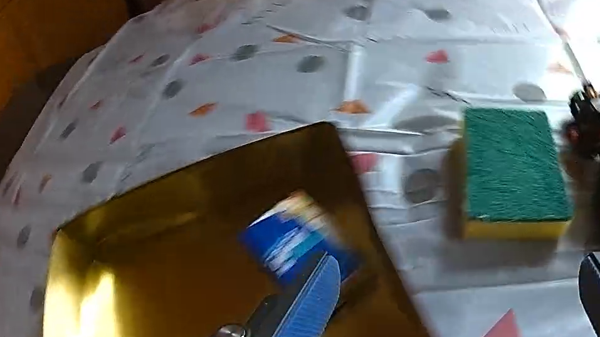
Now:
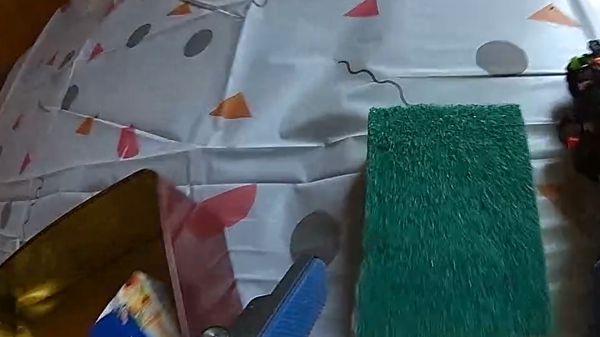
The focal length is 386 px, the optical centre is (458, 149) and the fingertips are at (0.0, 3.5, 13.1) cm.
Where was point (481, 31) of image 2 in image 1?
[515, 76]
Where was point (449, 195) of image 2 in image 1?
[512, 150]
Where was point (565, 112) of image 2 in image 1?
[568, 123]
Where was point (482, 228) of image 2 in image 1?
[531, 167]
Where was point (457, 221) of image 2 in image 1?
[517, 162]
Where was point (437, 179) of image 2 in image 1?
[504, 142]
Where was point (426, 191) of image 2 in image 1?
[499, 147]
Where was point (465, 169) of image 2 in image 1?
[519, 139]
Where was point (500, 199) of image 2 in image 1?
[539, 154]
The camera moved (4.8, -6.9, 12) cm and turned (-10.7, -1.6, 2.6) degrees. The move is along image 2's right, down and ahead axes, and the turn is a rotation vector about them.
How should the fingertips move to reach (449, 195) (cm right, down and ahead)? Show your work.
Same point in image 1: (512, 150)
Lens distortion: small
Without the rotation = (512, 150) rotated by (10.7, 1.6, -2.6) degrees = (522, 74)
Shift in y = 74 − 195 = -121 px
Pixels from centre = 74 − 149 = -75 px
Depth = (focal length × move down − pixels from centre × move ahead) / shift = (386 × (-6.9) − (-75) × 12) / (-121) = (-2663.4 − (-900)) / (-121) = -1763.4 / (-121) = 14.6 cm
Right of the camera = (x − centre x) × depth / focal length = (449 − 458) × 14.6 / 386 = -0.3 cm
Down from the camera = (y − centre y) × depth / focal length = (195 − 149) × 14.6 / 386 = 1.7 cm
From the fingertips = (right, down, depth) − fingertips = (-0.3, 1.7, 14.6) − (0.0, 3.5, 13.1) = (-0.3, -1.8, 1.5) cm
Would the fingertips close on that exact spot? no
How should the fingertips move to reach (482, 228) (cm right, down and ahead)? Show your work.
Same point in image 1: (531, 167)
Lens distortion: small
Without the rotation = (531, 167) rotated by (10.7, 1.6, -2.6) degrees = (542, 91)
Shift in y = 91 − 228 = -137 px
Pixels from centre = 91 − 149 = -58 px
Depth = (focal length × move down − pixels from centre × move ahead) / shift = (386 × (-6.9) − (-58) × 12) / (-137) = (-2663.4 − (-696)) / (-137) = -1967.4 / (-137) = 14.4 cm
Right of the camera = (x − centre x) × depth / focal length = (482 − 458) × 14.4 / 386 = 0.9 cm
Down from the camera = (y − centre y) × depth / focal length = (228 − 149) × 14.4 / 386 = 2.9 cm
From the fingertips = (right, down, depth) − fingertips = (0.9, 2.9, 14.4) − (0.0, 3.5, 13.1) = (0.9, -0.6, 1.3) cm
Would the fingertips close on that exact spot? maybe
